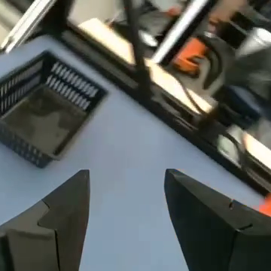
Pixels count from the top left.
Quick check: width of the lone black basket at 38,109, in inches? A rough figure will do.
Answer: That'd be about 5 inches.
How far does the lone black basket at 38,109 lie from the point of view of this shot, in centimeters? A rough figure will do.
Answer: 34 centimeters.
